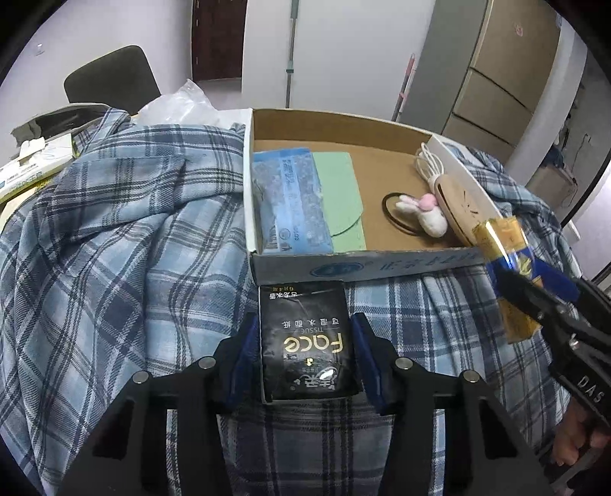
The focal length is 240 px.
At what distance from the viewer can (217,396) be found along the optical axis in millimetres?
62

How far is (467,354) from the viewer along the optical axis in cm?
12.9

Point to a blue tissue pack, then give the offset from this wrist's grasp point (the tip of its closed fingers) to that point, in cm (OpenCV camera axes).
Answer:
(290, 198), offset (-0.8, -6.7, -0.4)

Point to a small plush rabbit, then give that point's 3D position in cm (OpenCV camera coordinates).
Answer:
(424, 212), at (9.9, -3.8, 17.5)

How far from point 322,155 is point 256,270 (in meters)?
0.110

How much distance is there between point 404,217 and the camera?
19.6cm

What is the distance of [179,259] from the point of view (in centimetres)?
14.5

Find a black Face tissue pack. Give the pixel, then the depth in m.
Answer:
(305,336), 0.109 m

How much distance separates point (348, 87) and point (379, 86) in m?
0.183

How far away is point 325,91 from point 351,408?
4.485 ft

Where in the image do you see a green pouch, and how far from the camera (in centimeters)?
[340,191], 16.3 centimeters

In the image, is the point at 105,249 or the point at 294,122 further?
the point at 294,122

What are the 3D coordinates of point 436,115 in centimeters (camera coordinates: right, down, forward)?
(62.7, -68.4, 84.2)

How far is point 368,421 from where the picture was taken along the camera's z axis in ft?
0.341

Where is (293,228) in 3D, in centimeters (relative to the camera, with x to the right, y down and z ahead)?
(-0.6, -1.5, 12.3)

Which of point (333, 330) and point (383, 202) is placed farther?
point (383, 202)

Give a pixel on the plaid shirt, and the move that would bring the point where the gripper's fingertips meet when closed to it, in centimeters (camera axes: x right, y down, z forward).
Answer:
[114, 237], offset (-13.7, -5.0, -0.4)

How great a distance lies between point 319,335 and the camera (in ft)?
0.360

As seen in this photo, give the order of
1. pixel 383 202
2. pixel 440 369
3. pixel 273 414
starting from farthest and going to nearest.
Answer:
pixel 383 202 → pixel 440 369 → pixel 273 414

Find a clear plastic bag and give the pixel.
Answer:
(179,107)

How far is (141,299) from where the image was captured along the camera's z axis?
0.374ft

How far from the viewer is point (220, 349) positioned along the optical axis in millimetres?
84

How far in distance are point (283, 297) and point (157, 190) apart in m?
0.125
